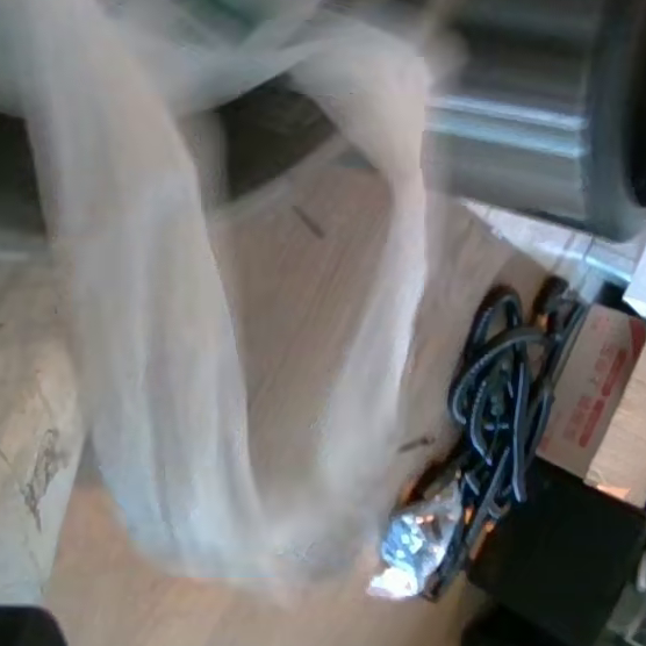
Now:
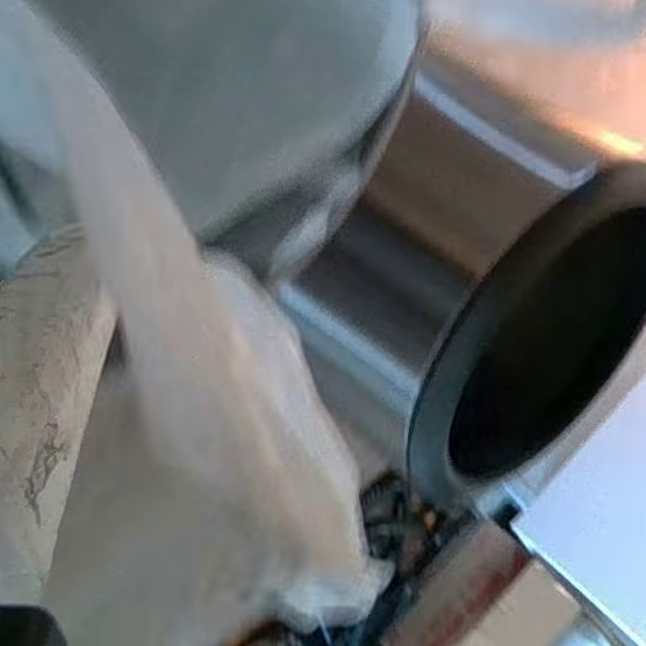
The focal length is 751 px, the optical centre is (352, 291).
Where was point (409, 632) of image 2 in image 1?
[556, 433]
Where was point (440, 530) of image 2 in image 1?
[556, 328]
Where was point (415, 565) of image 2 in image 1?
[543, 365]
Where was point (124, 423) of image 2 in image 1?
[245, 322]
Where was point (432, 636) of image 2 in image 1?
[580, 428]
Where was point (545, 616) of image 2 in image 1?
out of view
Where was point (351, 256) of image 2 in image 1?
[460, 12]
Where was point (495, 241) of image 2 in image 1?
out of view
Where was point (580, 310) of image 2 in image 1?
out of view
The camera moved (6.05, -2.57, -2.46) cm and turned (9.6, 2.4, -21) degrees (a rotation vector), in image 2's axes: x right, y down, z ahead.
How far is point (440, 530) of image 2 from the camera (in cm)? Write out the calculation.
Match in image 1: (556, 328)
Lens distortion: small
Without the rotation = (556, 328) rotated by (-9.6, -2.4, 21) degrees = (478, 520)
Disparity in x = 478 − 440 = 38 px
Pixels from centre = 478 − 352 = 126 px
Depth = (focal length × move right − pixels from centre × move ahead) ÷ disparity = (751 × 6.05 − 126 × (-2.46)) ÷ 38 = (4543.55 − (-309.96)) ÷ 38 = 4853.51 ÷ 38 = 127.7 cm
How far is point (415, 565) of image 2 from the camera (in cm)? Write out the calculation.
Match in image 1: (543, 365)
Lens distortion: small
Without the rotation = (543, 365) rotated by (-9.6, -2.4, 21) degrees = (454, 552)
Disparity in x = 454 − 415 = 39 px
Pixels from centre = 454 − 352 = 102 px
Depth = (focal length × move right − pixels from centre × move ahead) ÷ disparity = (751 × 6.05 − 102 × (-2.46)) ÷ 39 = (4543.55 − (-250.92)) ÷ 39 = 4794.47 ÷ 39 = 122.9 cm
